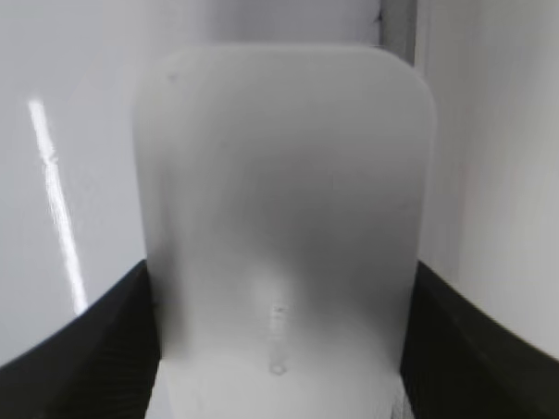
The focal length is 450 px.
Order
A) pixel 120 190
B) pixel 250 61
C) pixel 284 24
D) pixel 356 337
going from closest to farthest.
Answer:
pixel 250 61
pixel 356 337
pixel 284 24
pixel 120 190

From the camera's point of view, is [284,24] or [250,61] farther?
[284,24]

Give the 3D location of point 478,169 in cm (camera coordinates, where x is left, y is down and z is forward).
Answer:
(-8.3, -1.7, 19.1)

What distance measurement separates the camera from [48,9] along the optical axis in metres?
0.179

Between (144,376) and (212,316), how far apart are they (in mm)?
20

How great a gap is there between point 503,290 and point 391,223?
13.4 cm

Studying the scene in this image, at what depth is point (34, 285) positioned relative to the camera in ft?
0.749

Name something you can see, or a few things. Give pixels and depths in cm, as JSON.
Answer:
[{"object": "white smooth plastic eraser", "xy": [280, 219], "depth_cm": 10.4}]

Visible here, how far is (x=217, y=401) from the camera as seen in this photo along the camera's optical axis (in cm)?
12.6

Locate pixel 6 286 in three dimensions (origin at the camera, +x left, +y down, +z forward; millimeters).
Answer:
(136, 38, 230)

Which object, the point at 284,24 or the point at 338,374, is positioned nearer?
the point at 338,374

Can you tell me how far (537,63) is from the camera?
0.173 metres

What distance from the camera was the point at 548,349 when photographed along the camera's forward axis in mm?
220

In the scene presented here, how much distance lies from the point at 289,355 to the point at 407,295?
0.035m

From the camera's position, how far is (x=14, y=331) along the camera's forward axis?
0.789 feet

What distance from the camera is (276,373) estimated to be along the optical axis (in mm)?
120

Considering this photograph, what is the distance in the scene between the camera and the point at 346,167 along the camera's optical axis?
3.94 inches

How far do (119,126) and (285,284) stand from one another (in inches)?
4.80
